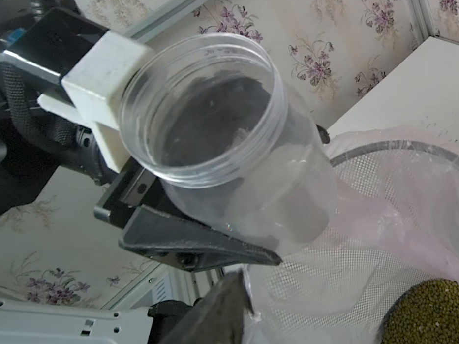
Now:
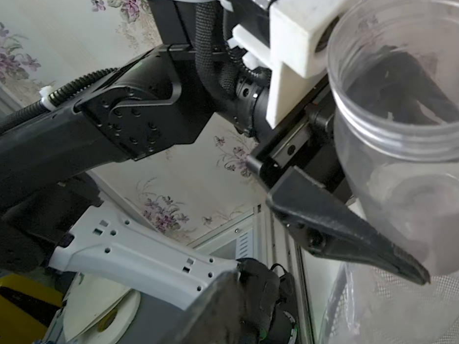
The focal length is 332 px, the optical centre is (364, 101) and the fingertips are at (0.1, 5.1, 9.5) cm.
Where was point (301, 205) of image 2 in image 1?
[154, 238]
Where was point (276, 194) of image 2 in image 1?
[127, 235]
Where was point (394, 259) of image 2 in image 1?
[248, 254]
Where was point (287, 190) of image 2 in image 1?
[138, 228]
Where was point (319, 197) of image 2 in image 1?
[169, 225]
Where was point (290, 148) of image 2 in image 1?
[140, 187]
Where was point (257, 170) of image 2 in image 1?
[107, 218]
